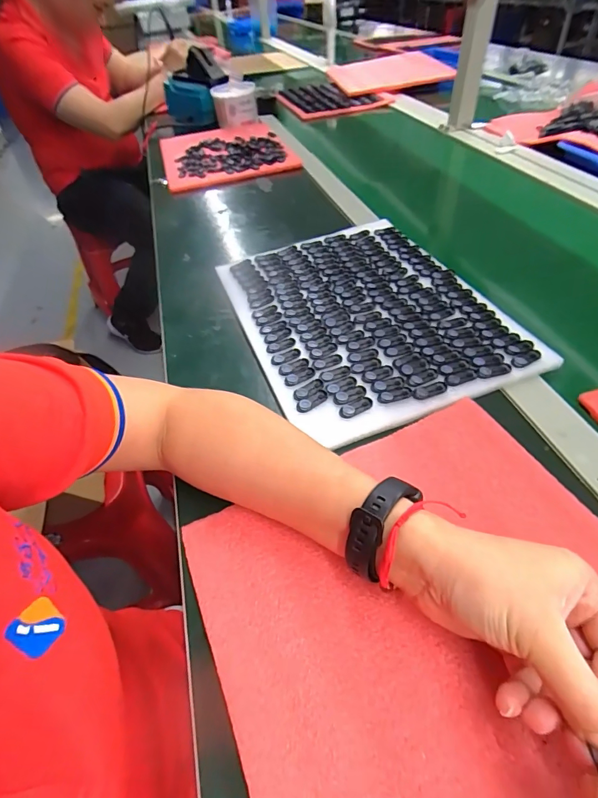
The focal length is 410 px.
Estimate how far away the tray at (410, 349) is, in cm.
46.3
